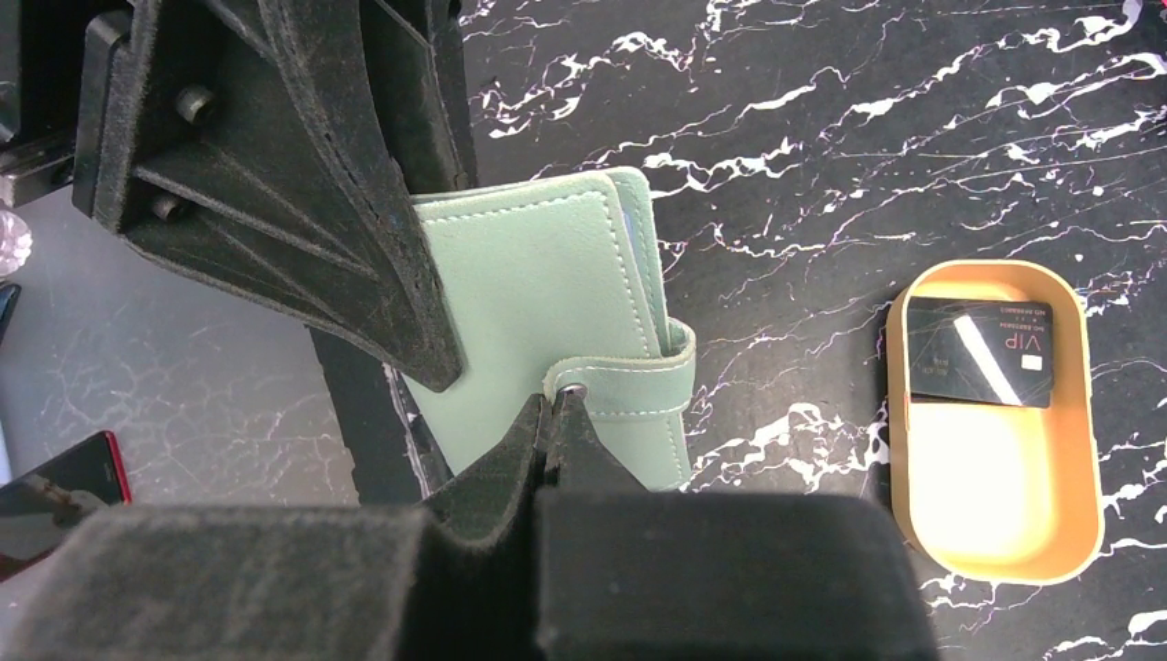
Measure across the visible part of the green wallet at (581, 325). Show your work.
Real size ≈ 5.9 cm
Edge pixels: (452, 321), (690, 330)
Apparent size = √((690 − 452)² + (330 − 321)²) = 238 px
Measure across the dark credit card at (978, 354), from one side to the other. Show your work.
Real size ≈ 6.4 cm
Edge pixels: (977, 401), (981, 301)
Apparent size = √((981 − 977)² + (401 − 301)²) = 100 px
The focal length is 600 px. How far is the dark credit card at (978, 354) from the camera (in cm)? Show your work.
Distance from the camera = focal length × real size ÷ apparent size = 600 × 6.4 ÷ 100 = 38.4 cm
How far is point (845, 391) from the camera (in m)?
0.408
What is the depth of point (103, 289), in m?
0.538
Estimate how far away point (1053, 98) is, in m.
0.415
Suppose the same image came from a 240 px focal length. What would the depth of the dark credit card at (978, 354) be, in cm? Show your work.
Distance from the camera = focal length × real size ÷ apparent size = 240 × 6.4 ÷ 100 = 15.4 cm
